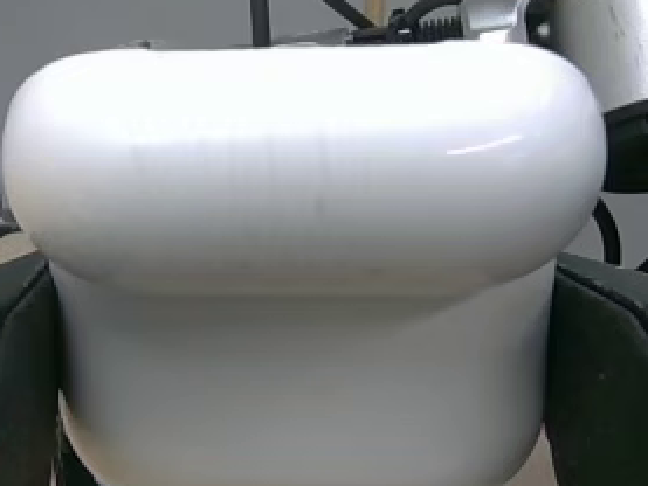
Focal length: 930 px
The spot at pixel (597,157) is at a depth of 8.3 cm.
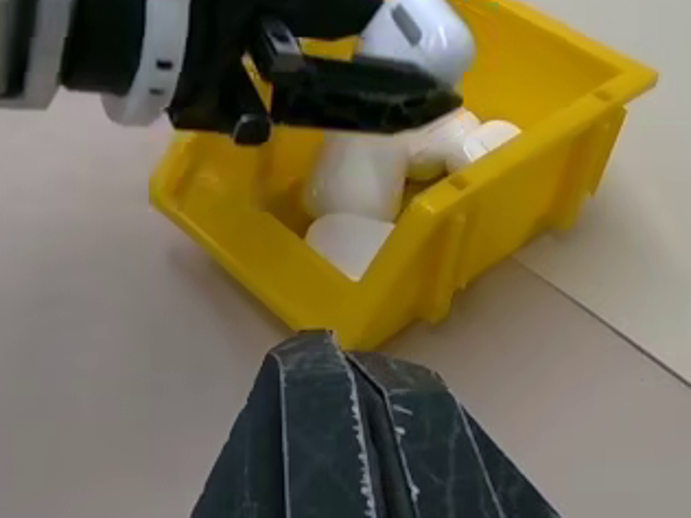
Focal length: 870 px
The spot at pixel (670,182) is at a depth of 42.2 cm.
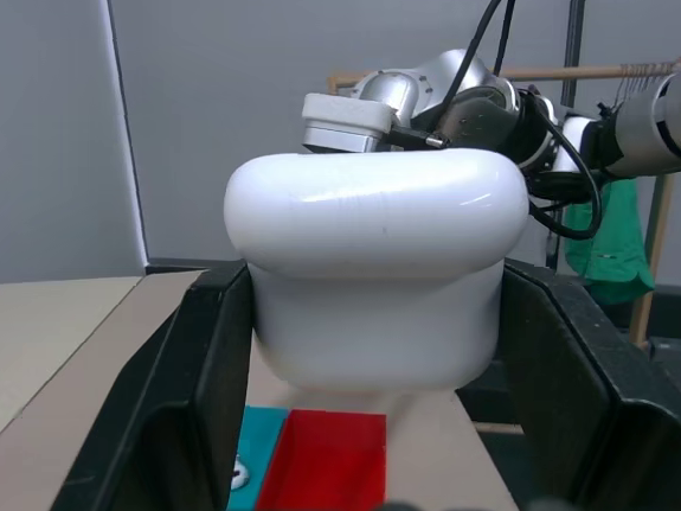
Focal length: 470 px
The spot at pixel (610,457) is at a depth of 6.3 cm.
